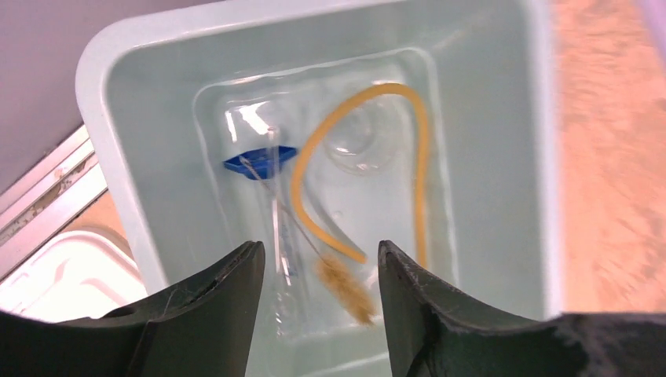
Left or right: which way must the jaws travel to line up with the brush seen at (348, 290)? right
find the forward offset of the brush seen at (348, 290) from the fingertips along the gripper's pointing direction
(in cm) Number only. 6.1
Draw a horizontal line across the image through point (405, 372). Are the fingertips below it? no
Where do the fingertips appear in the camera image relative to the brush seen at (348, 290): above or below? above
